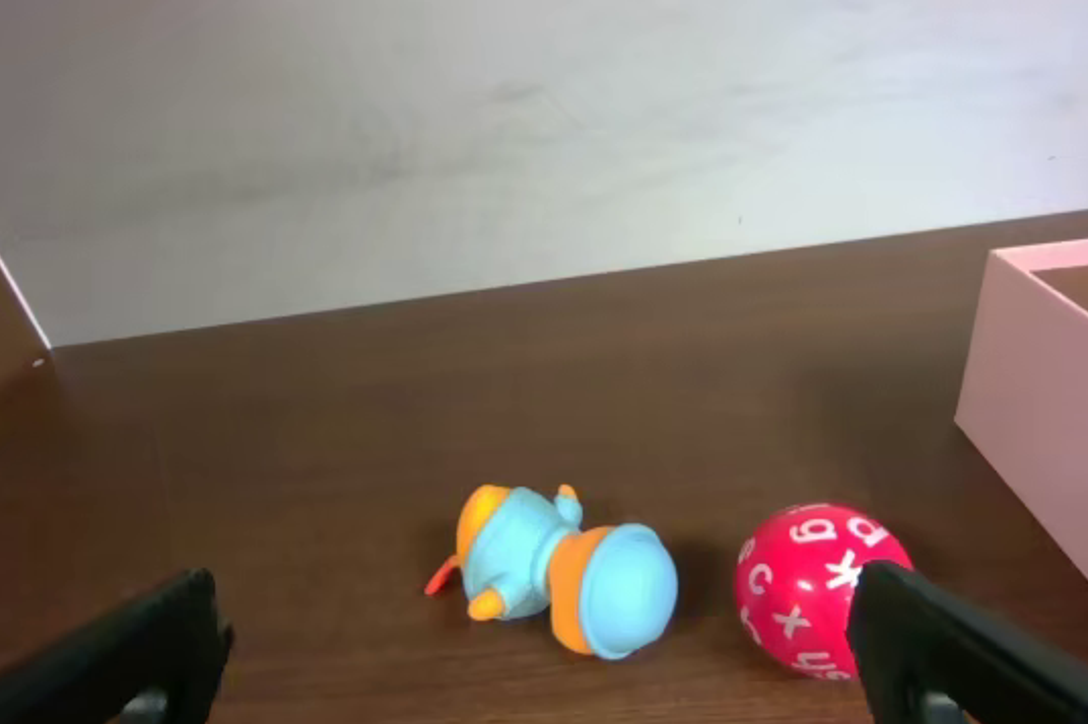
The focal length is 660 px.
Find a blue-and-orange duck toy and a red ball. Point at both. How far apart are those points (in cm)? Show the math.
Blue-and-orange duck toy: at (597, 574), depth ≈ 25.3 cm
Red ball: at (806, 554), depth ≈ 23.7 cm
Offset in the image plane ≈ 7.5 cm
Depth offset = 25.3 - 23.7 = 1.6 cm
Total distance = √(offset in the image plane² + depth offset²) = √(7.5² + 1.6²) = 7.7 cm
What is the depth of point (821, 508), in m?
0.25
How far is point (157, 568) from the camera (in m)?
0.36
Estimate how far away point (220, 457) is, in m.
0.45
